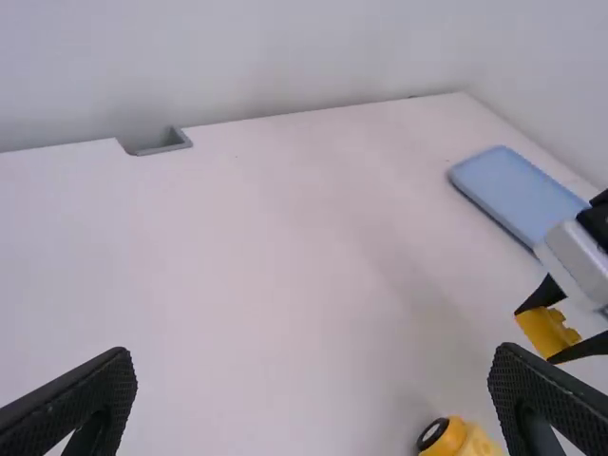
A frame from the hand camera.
<question>Is the gripper currently to the right of the dark wheel, so that it must move left?</question>
<answer>No.</answer>
<question>Along the gripper frame's vertical axis, how far is the dark wheel from where the gripper points? (in metres)</question>
<answer>0.158 m down.</answer>
